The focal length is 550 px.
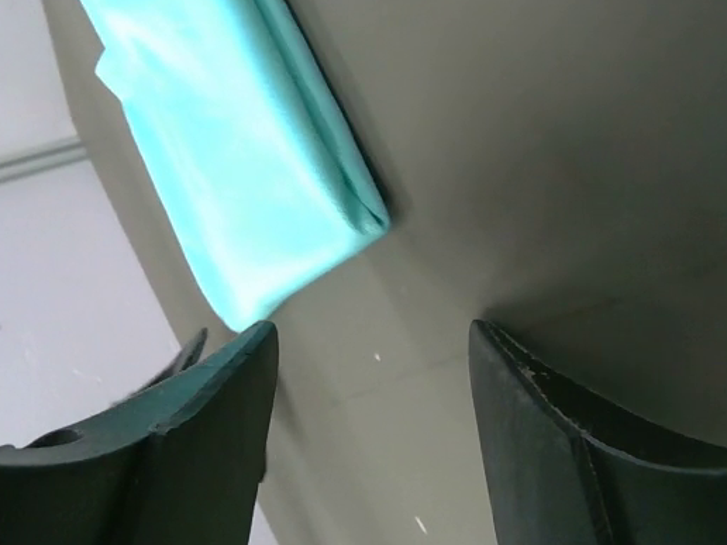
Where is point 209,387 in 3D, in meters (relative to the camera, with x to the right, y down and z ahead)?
(-0.027, 0.020, 0.097)

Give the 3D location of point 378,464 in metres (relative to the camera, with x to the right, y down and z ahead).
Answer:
(0.007, 0.091, 0.263)

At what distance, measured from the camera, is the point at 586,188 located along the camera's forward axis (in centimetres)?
10.2

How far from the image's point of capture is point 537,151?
4.28 inches

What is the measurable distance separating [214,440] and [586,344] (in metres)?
0.078

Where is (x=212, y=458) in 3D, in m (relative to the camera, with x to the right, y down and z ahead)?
(-0.025, 0.030, 0.092)

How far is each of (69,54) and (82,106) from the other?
0.281 feet

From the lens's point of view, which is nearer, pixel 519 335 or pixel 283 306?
pixel 519 335

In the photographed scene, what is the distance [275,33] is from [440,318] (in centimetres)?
9.7

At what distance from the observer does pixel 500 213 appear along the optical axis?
125 mm

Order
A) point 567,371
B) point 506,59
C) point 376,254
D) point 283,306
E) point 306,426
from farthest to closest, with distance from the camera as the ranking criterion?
point 306,426 > point 283,306 > point 376,254 > point 567,371 > point 506,59

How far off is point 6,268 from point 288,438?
0.591 m

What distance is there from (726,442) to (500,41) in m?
0.086

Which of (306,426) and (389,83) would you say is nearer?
(389,83)

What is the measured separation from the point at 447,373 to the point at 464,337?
2.2cm

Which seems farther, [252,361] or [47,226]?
[47,226]

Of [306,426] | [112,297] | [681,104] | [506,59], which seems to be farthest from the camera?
[112,297]

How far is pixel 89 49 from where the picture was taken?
0.476 meters

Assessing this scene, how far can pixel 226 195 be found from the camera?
0.233m

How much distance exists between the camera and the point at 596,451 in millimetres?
67

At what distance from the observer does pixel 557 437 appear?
0.256ft

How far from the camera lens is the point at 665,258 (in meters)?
0.093

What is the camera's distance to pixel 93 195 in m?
0.850
